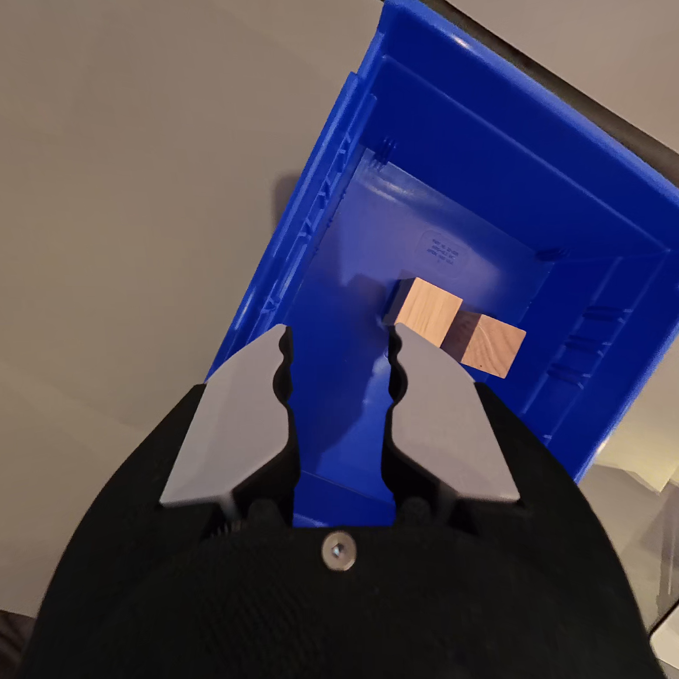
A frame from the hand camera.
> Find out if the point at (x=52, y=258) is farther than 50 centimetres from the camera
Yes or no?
No.
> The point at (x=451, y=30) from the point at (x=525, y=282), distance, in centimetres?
That's roughly 18.6 centimetres.
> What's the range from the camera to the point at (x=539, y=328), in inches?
Roughly 9.3 inches from the viewpoint.
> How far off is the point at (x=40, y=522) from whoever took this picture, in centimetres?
Depth: 25.8 centimetres.
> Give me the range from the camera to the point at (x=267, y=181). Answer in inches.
Around 8.9 inches.
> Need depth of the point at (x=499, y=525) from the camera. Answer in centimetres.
Approximately 5.6 centimetres.
